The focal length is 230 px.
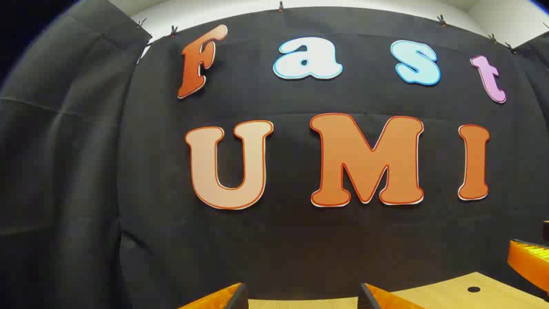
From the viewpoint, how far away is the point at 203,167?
0.74 meters

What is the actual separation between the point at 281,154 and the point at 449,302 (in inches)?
31.80

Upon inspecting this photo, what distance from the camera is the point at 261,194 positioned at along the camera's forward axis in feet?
2.28

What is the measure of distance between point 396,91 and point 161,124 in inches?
34.47

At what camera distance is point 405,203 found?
606 millimetres

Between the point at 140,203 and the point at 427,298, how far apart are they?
1112mm

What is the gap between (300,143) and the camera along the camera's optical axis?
702 mm

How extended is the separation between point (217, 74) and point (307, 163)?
51.7 centimetres

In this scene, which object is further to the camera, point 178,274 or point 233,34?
point 233,34

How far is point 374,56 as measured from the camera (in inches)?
27.64

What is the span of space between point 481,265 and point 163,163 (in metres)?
1.39

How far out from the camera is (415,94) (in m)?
0.65

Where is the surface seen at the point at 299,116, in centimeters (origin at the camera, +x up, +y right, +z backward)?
(14.4, 7.9, -71.5)

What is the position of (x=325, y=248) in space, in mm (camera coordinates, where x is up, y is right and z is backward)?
(-346, 165, -643)

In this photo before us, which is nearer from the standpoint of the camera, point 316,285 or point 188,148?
point 316,285

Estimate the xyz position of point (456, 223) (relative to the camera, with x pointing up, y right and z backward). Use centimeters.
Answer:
(-25.0, 65.5, -56.1)

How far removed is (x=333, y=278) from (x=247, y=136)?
628mm

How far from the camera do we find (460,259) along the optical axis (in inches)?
20.84

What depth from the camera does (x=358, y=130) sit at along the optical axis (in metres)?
0.67

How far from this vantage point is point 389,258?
1.930 ft

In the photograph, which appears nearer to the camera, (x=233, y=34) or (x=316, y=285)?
(x=316, y=285)
